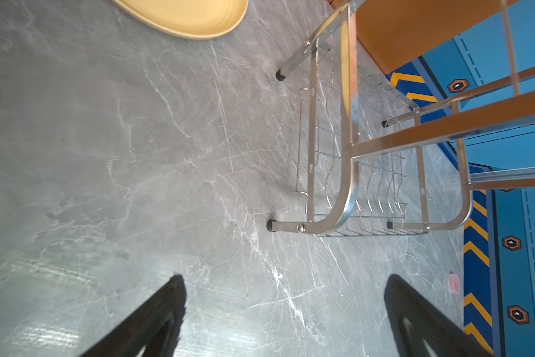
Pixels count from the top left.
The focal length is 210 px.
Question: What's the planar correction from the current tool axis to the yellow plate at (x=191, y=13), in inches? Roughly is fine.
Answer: Go 5 in to the left and 5 in up.

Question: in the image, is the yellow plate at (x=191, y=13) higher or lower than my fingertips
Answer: In the image, the yellow plate at (x=191, y=13) appears higher than the fingertips.

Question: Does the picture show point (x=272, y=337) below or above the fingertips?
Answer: In the picture, point (x=272, y=337) is below the fingertips.

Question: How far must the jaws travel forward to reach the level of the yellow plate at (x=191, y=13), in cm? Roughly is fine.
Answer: 27 cm ahead.

